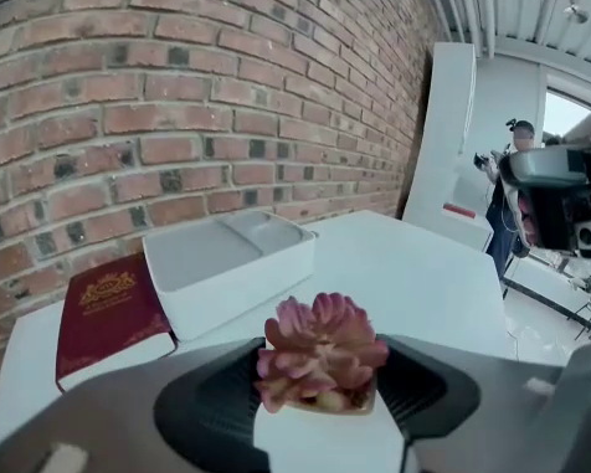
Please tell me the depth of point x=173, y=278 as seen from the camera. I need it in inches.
8.1
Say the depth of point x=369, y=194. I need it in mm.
880
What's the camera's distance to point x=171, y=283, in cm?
19.6
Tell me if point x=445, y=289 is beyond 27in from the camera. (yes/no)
No.
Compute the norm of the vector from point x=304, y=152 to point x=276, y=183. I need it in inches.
5.1
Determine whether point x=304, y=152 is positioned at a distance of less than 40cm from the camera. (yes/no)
No.
